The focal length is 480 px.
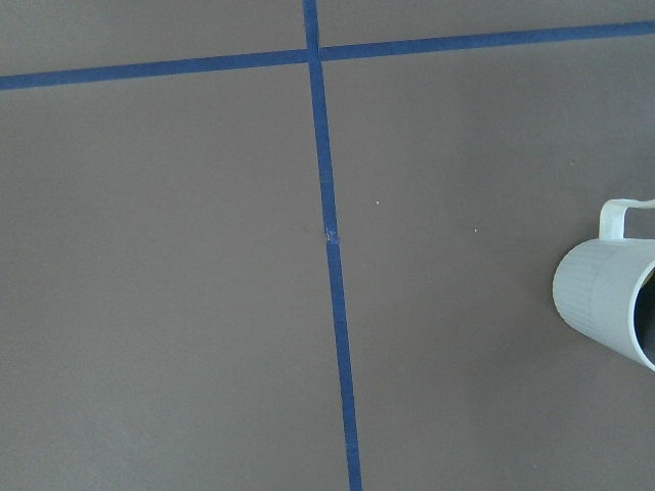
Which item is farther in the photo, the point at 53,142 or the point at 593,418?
the point at 593,418

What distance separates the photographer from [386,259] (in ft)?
1.19

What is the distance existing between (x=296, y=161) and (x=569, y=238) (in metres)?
0.22

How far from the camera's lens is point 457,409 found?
0.38 metres

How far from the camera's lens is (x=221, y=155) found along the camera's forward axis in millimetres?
353

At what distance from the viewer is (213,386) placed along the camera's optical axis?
0.37 m

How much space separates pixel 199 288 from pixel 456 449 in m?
0.24

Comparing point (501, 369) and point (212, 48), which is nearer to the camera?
point (212, 48)

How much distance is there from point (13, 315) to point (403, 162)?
0.32 metres

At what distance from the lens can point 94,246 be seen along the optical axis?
355mm

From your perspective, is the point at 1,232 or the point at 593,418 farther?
the point at 593,418

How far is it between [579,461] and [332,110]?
0.34 metres

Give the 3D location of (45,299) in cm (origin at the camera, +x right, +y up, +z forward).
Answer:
(-21.2, -3.8, 35.6)

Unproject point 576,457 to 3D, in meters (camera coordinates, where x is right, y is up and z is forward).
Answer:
(0.200, -0.169, 0.382)

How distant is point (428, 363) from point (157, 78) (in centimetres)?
29.6

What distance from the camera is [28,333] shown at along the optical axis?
35.8 centimetres

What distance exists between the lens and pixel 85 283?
14.04 inches

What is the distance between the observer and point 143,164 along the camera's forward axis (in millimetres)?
351

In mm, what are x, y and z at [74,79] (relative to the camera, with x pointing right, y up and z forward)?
(-184, 123, 344)

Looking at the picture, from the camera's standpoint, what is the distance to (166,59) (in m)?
0.35

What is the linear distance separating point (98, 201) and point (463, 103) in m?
0.28
